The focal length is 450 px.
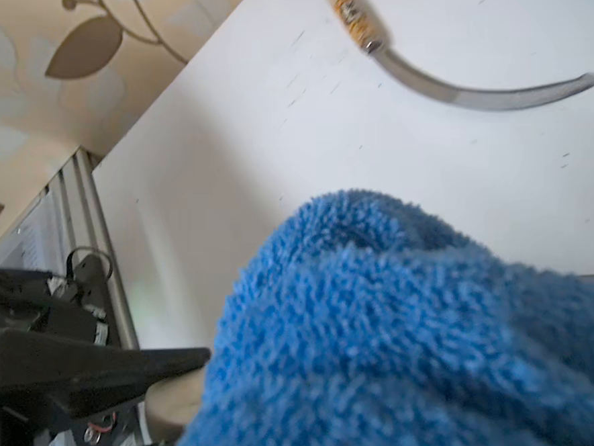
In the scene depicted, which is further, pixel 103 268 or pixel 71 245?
pixel 71 245

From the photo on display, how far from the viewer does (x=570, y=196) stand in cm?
25.7

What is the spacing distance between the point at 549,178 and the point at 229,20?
413 mm

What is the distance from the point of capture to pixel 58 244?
535 mm

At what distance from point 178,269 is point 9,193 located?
0.403 metres

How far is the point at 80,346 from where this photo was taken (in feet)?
0.554

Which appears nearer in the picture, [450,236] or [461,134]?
[450,236]

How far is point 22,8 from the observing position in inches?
20.46

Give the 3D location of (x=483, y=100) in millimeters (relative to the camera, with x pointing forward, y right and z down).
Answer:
(307, 123, -77)

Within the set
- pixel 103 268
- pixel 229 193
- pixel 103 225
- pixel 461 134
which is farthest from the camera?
pixel 103 225

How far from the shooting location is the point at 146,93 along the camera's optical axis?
2.156ft

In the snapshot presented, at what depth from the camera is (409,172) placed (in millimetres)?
315

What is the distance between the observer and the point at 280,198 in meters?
0.370

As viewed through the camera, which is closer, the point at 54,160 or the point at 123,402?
the point at 123,402

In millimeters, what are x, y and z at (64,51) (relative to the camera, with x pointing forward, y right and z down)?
(569, -313, -215)

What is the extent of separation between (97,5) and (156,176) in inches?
9.90

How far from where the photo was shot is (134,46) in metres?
0.610

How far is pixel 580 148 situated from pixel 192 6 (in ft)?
1.745

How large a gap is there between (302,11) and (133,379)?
1.303ft

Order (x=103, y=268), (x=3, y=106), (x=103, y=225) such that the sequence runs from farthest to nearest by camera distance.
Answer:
(x=3, y=106), (x=103, y=225), (x=103, y=268)

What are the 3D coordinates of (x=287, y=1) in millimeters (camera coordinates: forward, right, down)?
(487, -11, -229)

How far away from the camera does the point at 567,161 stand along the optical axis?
0.265 m

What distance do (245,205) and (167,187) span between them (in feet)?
0.396
